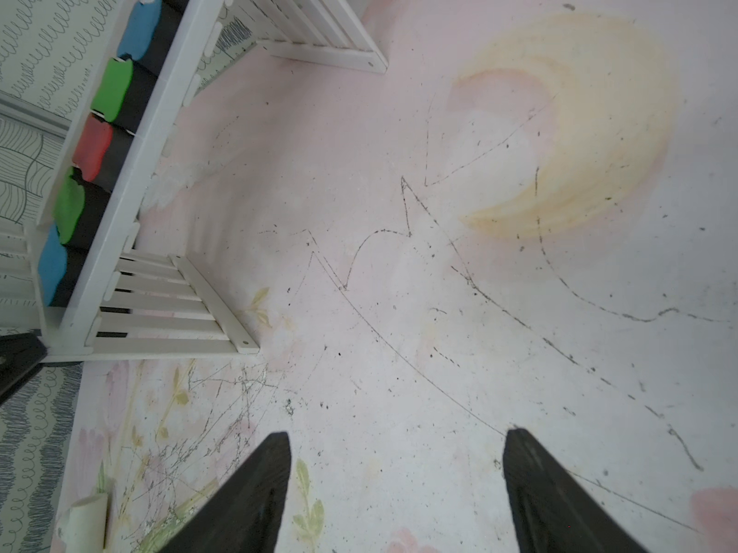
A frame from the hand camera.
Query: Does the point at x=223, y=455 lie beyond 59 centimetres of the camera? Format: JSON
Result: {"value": false}
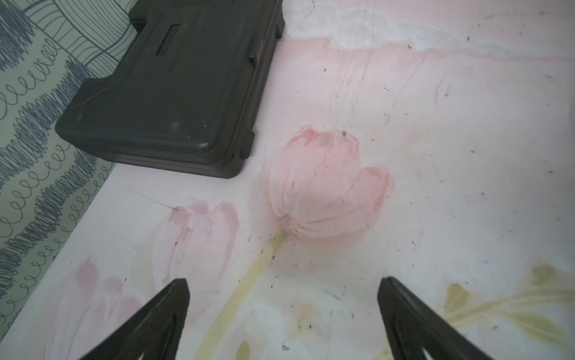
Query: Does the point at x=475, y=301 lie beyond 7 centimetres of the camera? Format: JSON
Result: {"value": true}
